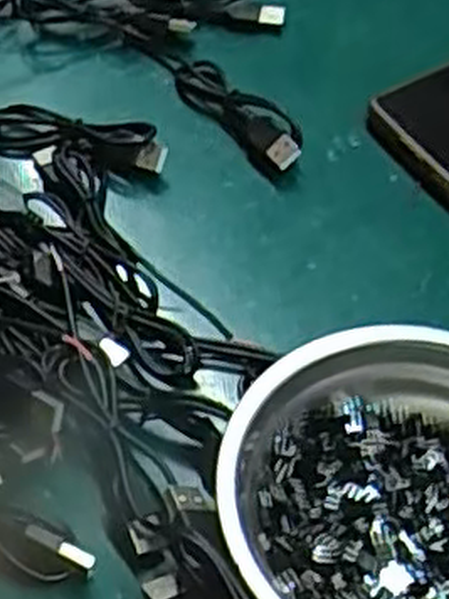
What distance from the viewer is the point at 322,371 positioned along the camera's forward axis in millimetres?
343

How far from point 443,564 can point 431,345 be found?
0.076 metres

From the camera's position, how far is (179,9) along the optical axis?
495mm

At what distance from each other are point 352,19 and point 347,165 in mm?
99

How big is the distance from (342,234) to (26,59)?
7.58 inches

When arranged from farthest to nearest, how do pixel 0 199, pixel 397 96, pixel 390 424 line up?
pixel 397 96
pixel 0 199
pixel 390 424

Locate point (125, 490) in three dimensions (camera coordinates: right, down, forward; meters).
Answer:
(-0.035, 0.067, 0.331)

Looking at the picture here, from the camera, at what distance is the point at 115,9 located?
496 millimetres

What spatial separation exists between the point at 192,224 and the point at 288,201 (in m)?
0.046

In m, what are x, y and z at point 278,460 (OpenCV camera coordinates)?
(0.019, 0.056, 0.336)

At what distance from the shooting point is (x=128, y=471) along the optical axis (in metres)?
0.336

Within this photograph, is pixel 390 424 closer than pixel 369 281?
Yes

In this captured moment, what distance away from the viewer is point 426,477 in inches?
13.70

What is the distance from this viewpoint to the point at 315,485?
336 millimetres

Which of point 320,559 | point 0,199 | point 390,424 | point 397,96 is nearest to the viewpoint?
point 320,559

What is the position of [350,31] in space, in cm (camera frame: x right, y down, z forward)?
(6.3, -13.3, 49.9)

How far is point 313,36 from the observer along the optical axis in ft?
1.638

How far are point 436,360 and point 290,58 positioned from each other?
0.680ft

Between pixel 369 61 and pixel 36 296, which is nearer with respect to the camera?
pixel 36 296

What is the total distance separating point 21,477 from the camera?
1.129ft

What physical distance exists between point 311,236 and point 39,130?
135 millimetres

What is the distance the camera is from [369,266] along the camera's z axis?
414mm

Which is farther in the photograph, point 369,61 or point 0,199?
point 369,61
